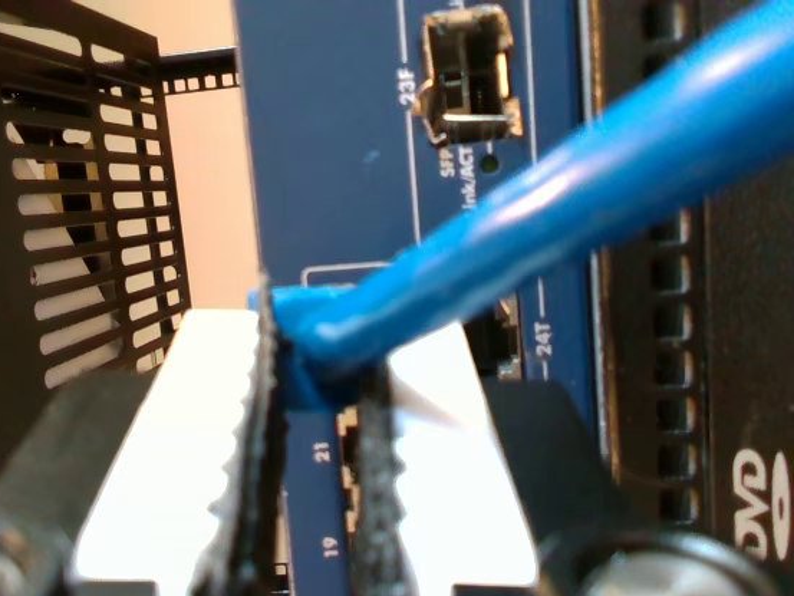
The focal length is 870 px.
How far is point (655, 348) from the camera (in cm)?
11.6
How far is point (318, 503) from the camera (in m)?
0.144
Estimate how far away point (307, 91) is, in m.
0.126
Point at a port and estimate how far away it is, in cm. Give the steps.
Location: (464, 104)
Opposite edges: (425, 79), (509, 70)
Apparent size = √((509 - 425)² + (79 - 70)²) = 84 px
True size ≈ 1.2 cm
Distance from the camera = focal length × true size / apparent size = 870 × 1.2 / 84 = 12.4 cm
